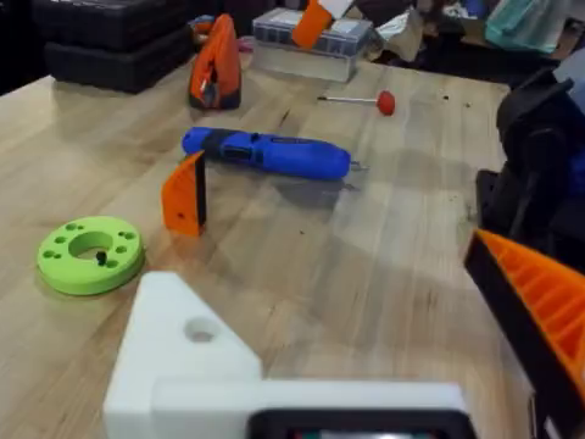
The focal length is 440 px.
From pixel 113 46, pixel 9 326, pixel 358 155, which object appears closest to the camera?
pixel 9 326

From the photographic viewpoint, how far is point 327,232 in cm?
46.5

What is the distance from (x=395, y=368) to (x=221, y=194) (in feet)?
0.871

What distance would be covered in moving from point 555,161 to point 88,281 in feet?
1.328

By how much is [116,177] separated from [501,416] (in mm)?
440

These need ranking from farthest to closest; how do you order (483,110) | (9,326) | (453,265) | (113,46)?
(483,110) > (113,46) > (453,265) > (9,326)

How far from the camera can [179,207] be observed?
419mm

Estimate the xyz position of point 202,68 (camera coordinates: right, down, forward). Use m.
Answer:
(-0.130, -0.218, 0.636)

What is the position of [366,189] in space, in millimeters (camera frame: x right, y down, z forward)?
(87, -36, 538)

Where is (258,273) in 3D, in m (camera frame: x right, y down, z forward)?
(-0.031, 0.050, 0.404)

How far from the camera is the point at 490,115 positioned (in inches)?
29.92

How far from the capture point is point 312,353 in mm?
341

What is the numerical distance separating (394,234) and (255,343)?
203 mm

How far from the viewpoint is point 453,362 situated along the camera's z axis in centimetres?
34.9

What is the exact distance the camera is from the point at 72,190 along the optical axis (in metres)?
0.477

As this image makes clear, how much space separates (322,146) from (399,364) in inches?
10.52

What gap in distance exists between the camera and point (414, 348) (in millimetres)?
356

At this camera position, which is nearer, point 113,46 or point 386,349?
point 386,349

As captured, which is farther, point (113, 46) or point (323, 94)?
point (323, 94)

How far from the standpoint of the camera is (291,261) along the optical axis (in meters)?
0.422

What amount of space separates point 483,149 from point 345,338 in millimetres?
424

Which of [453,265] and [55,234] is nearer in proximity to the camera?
[55,234]

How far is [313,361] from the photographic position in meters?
0.335
